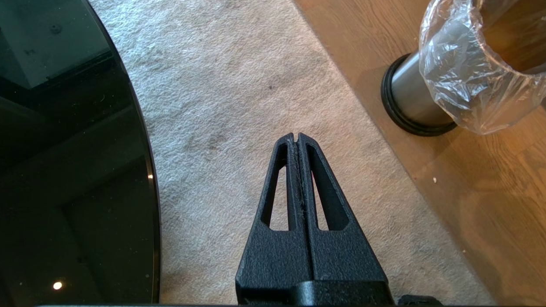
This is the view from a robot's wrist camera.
Is point 459,29 in front of point 181,107, as seen from the camera? True or false?
True.
Is point 182,144 in front of point 144,147, as seen from the camera? True or false?
False.
From where this photo was taken, how far away is point 217,115?
72.9cm.
Give me the range from the camera to point 227,98.
I'd estimate 74.1cm.
From the camera, how far is point 450,146?
The camera is 74.3cm from point 450,146.
Point 181,107 to point 144,147, how far?
My estimate is 50.7cm.
